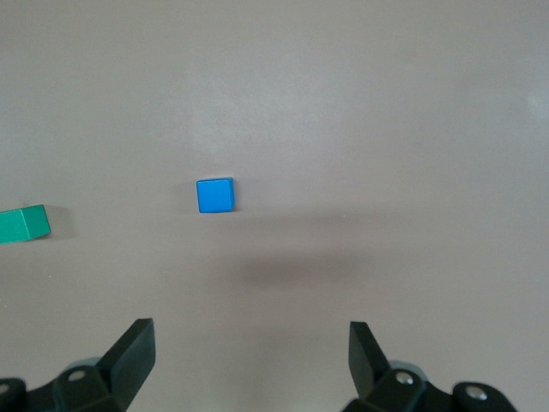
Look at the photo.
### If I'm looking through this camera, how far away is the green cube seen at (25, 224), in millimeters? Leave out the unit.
509

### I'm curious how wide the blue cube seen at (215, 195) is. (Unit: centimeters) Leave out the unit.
6

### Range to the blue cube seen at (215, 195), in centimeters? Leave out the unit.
50

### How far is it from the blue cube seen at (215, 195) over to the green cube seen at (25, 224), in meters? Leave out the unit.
0.30

